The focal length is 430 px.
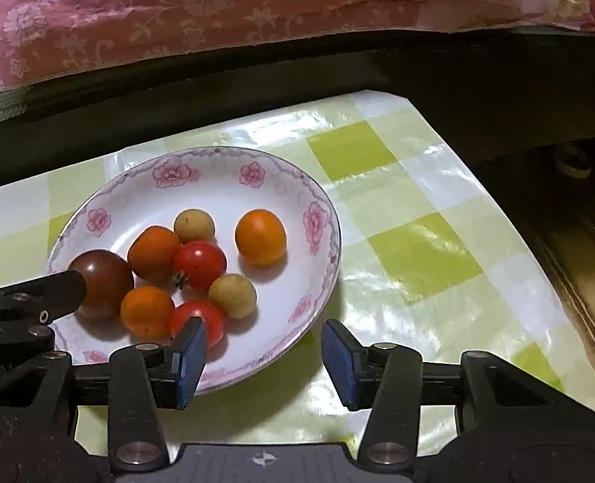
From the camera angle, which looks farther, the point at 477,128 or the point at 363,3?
the point at 477,128

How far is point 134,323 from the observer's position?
8.44 inches

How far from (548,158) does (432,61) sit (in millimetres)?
516

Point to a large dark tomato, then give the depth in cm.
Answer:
(102,283), 21.7 cm

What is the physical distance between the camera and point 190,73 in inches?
13.23

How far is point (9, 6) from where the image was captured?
26.5 centimetres

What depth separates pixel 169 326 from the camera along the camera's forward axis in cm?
21.6

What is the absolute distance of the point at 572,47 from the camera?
1.241 ft

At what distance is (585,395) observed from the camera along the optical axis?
0.596 ft

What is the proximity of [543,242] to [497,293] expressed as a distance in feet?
1.519

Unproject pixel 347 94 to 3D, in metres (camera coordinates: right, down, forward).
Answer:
(0.047, -0.134, 0.371)

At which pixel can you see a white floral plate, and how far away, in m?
(298, 297), 0.230 m

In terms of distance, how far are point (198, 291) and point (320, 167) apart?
140 mm

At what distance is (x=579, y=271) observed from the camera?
0.561 meters

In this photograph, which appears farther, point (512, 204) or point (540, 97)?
point (512, 204)

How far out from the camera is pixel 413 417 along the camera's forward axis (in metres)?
0.069

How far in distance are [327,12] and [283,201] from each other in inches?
7.08

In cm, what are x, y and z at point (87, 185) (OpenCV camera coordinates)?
(-17.4, -4.6, 32.2)

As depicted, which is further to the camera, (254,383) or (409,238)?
(409,238)
